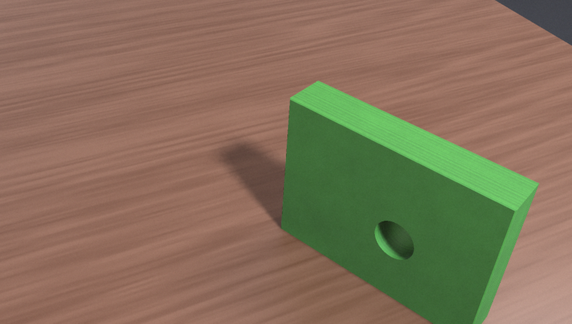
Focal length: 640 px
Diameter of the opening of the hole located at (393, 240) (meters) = 0.020
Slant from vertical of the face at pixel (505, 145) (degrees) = 90
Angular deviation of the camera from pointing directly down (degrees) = 52
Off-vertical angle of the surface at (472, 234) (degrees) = 0
